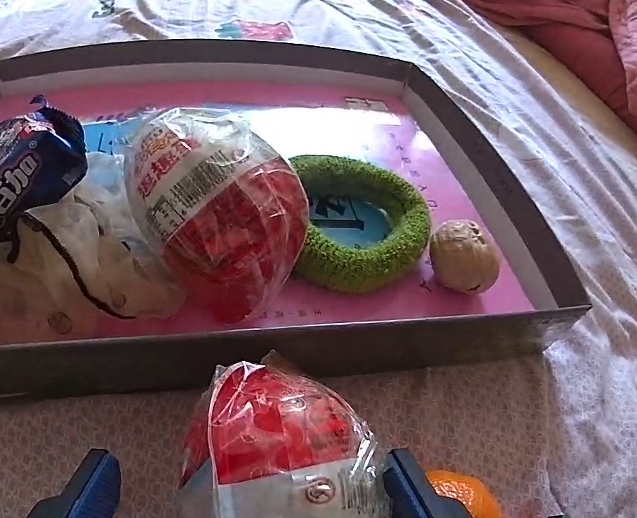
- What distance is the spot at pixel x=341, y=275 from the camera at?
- That's 16.5 centimetres.
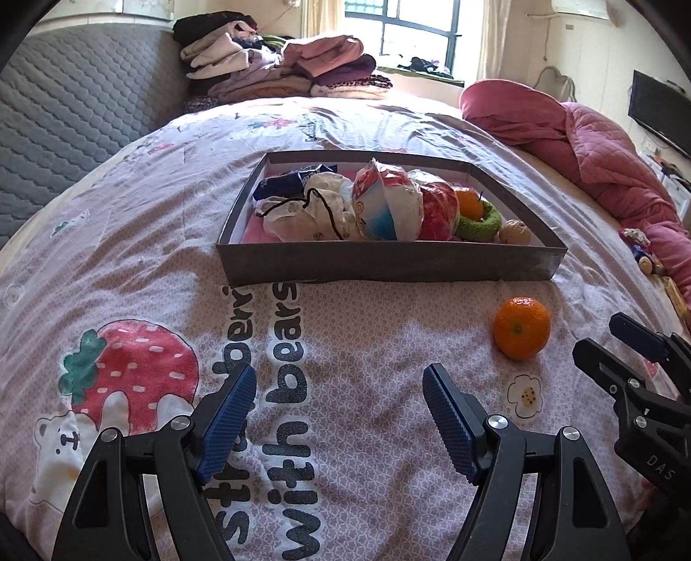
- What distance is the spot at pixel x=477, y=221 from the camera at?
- That's 24.5 centimetres.
